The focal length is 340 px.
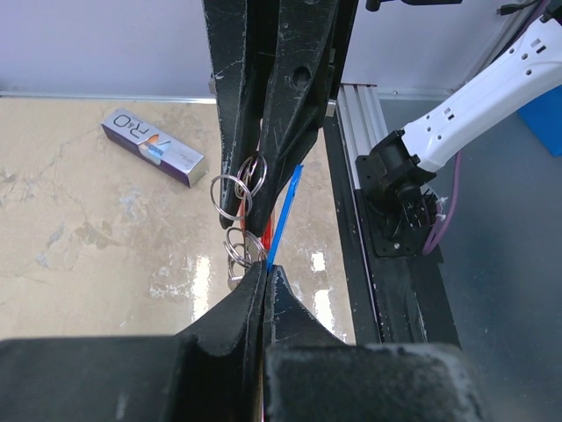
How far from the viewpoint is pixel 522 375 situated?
47.9 centimetres

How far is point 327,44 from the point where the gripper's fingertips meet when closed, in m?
0.104

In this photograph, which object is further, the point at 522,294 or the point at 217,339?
the point at 522,294

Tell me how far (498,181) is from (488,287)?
0.743 feet

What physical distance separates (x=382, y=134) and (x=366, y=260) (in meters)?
0.275

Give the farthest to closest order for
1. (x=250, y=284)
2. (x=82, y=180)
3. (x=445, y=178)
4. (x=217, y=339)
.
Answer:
(x=445, y=178)
(x=82, y=180)
(x=250, y=284)
(x=217, y=339)

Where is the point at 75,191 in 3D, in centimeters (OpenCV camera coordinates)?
(-34.7, -3.7, 55.6)

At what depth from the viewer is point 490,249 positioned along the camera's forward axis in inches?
22.63

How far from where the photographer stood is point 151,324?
1.543 ft

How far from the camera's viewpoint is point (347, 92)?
733mm

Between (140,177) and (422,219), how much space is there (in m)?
0.483

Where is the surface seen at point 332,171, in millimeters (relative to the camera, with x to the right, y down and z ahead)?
(84, -77, 632)

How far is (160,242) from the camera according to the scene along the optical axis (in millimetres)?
530

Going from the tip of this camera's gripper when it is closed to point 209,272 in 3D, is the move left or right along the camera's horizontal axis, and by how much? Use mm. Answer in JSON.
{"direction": "left", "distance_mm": 108}

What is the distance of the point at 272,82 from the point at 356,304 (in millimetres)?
430

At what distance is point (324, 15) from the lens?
132 mm

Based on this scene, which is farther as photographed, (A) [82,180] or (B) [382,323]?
(A) [82,180]

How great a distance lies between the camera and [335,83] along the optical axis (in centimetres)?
19.1

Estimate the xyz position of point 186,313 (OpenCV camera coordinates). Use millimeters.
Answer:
(-141, 141, 482)

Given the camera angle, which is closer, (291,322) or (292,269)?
(291,322)

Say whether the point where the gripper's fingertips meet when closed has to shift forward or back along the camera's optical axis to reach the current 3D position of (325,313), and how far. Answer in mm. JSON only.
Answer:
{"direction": "forward", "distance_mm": 355}

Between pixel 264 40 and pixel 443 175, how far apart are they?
584 mm

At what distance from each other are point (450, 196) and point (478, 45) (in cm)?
31.9

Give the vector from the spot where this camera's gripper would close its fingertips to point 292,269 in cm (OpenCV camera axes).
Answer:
(1.8, 6.2, 38.3)

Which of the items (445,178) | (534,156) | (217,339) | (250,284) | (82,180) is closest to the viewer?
(217,339)

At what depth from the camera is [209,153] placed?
62.2 centimetres

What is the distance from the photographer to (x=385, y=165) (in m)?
0.486
